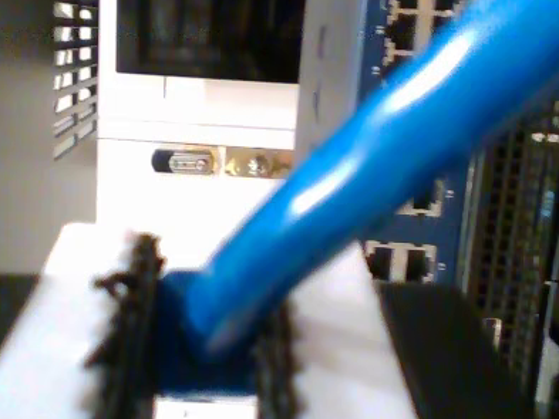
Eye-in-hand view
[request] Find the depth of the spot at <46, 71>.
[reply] 0.49 meters
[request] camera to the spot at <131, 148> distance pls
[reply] 2.99 meters
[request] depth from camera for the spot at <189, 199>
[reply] 3.02 meters
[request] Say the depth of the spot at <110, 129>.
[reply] 2.97 meters
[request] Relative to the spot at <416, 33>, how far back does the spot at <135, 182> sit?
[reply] 2.68 meters
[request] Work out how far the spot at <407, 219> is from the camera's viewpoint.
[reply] 0.32 meters
